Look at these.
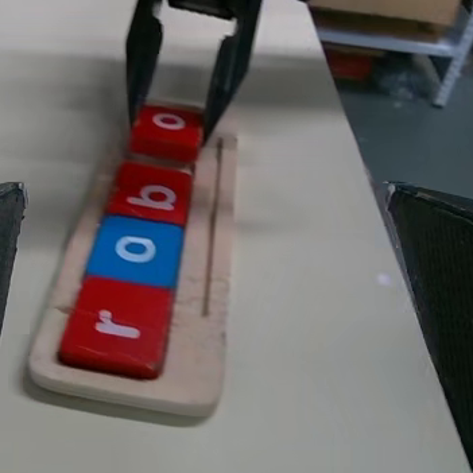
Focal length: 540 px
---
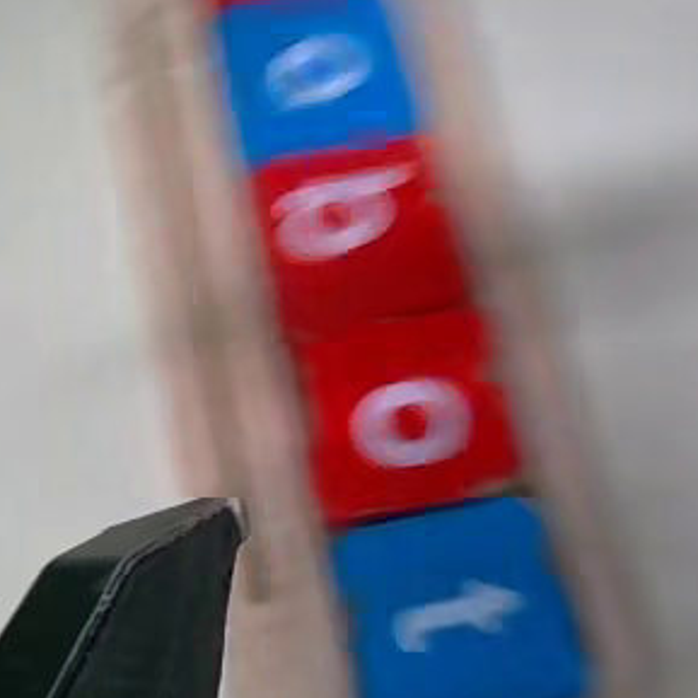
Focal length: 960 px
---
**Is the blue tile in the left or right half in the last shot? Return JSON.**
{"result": "right"}

